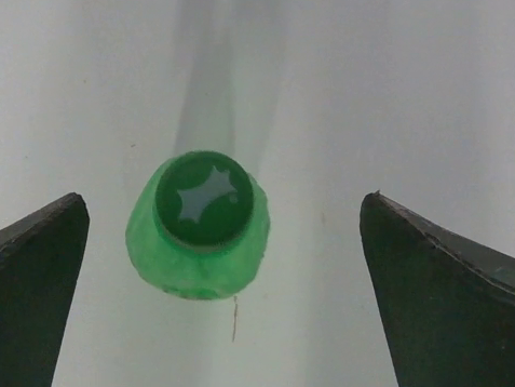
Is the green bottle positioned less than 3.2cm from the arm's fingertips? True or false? True
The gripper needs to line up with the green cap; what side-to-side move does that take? Maybe 0.5cm to the left.
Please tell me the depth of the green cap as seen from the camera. It's roughly 13.3cm from the lens.
